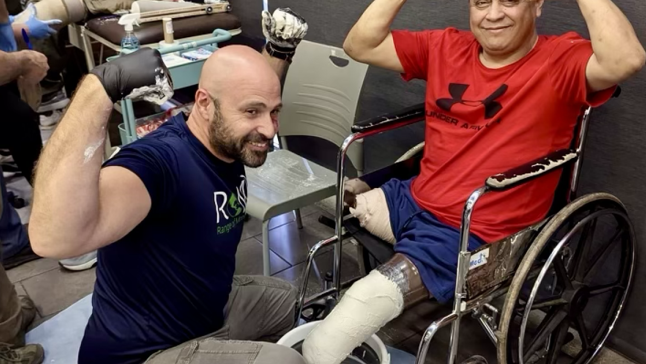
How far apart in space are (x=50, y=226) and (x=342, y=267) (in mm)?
1632

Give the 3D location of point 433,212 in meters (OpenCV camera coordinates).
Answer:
(0.32, 0.09, 1.73)

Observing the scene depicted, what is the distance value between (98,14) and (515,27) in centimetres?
224

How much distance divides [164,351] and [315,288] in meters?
1.07

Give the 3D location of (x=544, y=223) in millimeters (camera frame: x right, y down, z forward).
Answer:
(604, 114, 1611)

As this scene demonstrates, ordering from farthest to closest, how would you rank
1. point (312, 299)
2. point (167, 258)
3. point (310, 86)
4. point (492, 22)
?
point (310, 86), point (312, 299), point (492, 22), point (167, 258)

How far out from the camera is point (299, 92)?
7.94ft

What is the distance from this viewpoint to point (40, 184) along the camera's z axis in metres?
1.01

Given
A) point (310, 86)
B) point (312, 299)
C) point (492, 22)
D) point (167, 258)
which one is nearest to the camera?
point (167, 258)

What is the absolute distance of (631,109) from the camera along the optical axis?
171cm

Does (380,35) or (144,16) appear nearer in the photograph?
(380,35)

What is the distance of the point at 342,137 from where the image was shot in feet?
7.50

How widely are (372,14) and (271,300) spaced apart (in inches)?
36.9

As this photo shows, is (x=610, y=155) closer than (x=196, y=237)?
No

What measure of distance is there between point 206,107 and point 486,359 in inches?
51.2

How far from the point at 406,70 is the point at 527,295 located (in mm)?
828

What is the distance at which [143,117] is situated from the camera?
3.19m

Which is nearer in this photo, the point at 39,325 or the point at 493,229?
the point at 493,229

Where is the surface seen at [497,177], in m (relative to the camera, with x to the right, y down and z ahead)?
(0.41, -0.01, 1.40)

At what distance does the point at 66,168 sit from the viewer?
0.99 m

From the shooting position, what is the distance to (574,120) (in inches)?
64.3

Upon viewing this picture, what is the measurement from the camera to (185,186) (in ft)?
4.17

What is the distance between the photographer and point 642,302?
6.17ft
